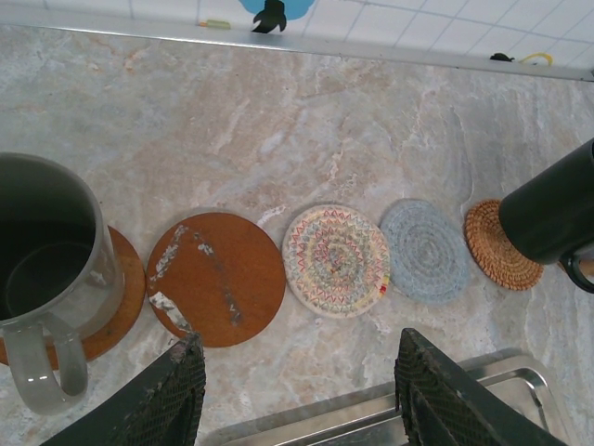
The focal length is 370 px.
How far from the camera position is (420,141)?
0.43m

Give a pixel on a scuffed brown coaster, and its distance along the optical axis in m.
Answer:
[218,280], 0.288 m

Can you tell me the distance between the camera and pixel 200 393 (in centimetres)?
9.3

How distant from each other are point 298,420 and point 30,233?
0.756ft

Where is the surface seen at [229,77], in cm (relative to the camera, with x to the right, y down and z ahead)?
(-7.0, -15.4, 38.0)

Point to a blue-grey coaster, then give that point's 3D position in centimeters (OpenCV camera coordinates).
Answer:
[424,250], at (13.0, 2.6, 36.7)

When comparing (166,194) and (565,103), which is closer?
(166,194)

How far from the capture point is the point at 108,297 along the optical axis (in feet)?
0.70

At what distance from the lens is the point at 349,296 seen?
0.32 metres

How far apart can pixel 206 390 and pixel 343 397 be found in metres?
0.11

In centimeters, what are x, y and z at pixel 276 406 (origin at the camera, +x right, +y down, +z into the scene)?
(-1.5, 13.9, 27.8)

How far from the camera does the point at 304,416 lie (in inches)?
11.08

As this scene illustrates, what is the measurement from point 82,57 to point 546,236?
1.514ft

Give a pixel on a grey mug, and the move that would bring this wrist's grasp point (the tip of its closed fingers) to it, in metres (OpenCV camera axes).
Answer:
(46, 270), offset (-0.174, -0.001, 0.154)

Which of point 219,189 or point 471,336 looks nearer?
point 219,189

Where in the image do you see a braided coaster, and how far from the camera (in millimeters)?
(336, 261), 331 millimeters

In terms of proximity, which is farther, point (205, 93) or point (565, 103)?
point (565, 103)

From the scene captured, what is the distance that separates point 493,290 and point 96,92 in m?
0.44

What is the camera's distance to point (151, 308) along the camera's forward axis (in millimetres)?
277

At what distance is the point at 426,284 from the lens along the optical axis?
353mm

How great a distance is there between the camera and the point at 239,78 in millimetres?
384

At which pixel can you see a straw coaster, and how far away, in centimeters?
(492,245), 39.8 centimeters
